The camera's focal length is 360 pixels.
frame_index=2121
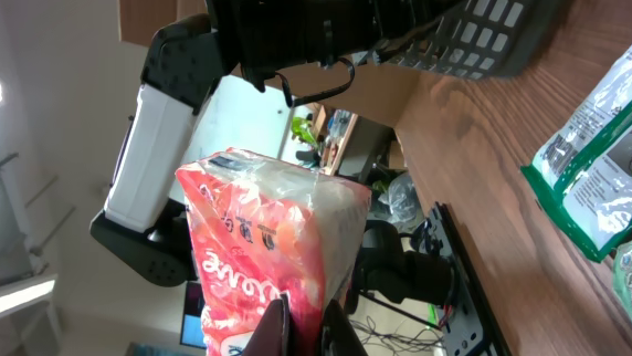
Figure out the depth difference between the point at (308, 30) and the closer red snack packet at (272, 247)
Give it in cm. Something like 21.7 cm.
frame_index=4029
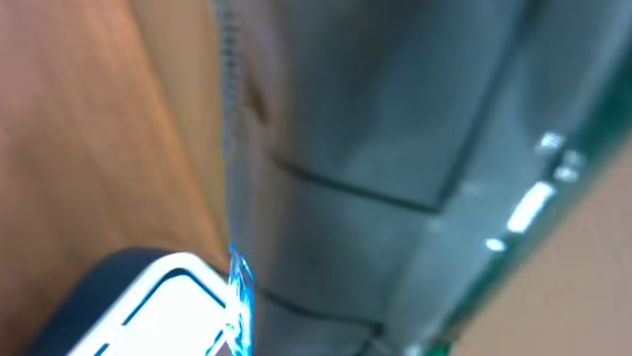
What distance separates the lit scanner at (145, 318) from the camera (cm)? Close to 20.3 cm.
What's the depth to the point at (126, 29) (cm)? Roughly 30.0 cm.
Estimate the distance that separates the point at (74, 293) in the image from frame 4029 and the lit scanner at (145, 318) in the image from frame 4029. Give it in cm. Estimated: 6.2 cm.
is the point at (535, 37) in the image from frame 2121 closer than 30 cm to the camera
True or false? False
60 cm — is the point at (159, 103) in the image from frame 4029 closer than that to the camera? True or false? True
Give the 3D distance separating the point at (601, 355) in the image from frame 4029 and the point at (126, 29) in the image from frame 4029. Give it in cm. Roughly 45.4 cm in a straight line.
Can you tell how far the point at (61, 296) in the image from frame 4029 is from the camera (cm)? I'd estimate 23.5 cm.
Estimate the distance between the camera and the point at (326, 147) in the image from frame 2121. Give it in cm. Somewhere near 236.0 cm.
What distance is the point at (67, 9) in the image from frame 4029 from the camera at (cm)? Its depth is about 25.7 cm.
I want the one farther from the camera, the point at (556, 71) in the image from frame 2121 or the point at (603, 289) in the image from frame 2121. The point at (556, 71) in the image from frame 2121 is the farther one.
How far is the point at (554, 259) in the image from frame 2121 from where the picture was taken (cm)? That's 35.5 cm.
